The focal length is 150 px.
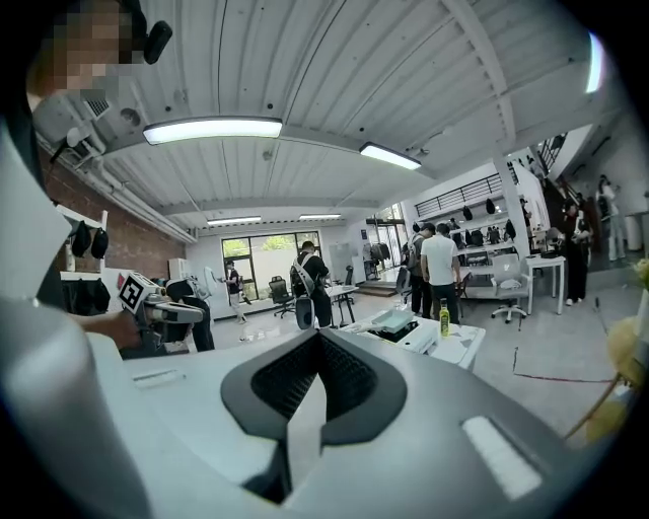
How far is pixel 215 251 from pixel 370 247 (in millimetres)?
5275

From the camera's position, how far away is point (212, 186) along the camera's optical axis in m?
2.194

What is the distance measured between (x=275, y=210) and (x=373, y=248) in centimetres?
361.9

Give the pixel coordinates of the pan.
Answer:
(397,322)

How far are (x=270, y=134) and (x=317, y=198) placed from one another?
2.581 metres

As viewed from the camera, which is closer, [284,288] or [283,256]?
[284,288]

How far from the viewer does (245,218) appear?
316.3 cm

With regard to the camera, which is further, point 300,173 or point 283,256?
point 283,256

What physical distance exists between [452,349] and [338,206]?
3792 millimetres

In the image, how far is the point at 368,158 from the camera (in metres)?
2.292

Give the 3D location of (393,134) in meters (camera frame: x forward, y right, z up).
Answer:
(1.714, 1.013, 1.739)

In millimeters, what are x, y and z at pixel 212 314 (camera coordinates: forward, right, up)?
(3928, -3338, -1757)

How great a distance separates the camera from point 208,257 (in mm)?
4142

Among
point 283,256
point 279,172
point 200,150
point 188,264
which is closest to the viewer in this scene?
point 200,150

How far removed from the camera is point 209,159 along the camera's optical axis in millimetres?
1596

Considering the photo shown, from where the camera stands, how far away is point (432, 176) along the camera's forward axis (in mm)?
2765

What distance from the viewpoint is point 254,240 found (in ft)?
16.044

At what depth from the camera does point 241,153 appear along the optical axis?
169.9 cm
